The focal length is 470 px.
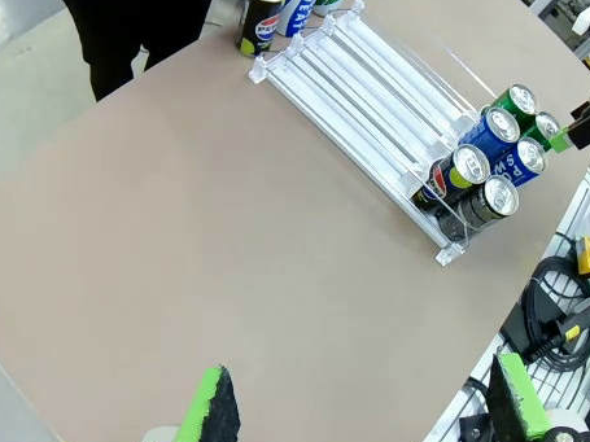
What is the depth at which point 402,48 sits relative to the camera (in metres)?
0.740

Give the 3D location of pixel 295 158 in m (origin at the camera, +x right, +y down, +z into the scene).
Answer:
(0.000, -0.082, 0.613)

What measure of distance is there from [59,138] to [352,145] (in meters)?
0.390

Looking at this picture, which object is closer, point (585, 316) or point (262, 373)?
point (262, 373)

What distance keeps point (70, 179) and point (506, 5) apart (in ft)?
3.073

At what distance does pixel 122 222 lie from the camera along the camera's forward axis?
1.726 ft

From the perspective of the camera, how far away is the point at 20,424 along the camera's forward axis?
43.32 inches

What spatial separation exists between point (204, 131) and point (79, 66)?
4.182 ft

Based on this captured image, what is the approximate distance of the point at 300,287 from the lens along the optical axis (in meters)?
0.554

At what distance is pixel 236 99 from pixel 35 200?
29.4 centimetres

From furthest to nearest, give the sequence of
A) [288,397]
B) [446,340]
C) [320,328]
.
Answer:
1. [446,340]
2. [320,328]
3. [288,397]

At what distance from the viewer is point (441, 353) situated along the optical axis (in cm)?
57.1

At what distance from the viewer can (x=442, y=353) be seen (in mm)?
571

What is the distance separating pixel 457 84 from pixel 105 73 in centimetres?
81.7

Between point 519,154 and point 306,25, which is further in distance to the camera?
point 306,25

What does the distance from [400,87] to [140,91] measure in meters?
0.386

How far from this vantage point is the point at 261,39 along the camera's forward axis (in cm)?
62.2

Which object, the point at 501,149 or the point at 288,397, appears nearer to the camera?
the point at 288,397

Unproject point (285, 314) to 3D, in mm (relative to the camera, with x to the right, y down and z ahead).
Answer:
(-11, 108, 538)

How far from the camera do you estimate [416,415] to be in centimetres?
53.4

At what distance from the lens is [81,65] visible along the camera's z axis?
1.567m

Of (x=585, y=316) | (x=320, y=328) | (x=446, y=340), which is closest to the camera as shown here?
(x=320, y=328)

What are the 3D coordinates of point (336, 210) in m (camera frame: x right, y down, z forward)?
(0.053, -0.014, 0.603)
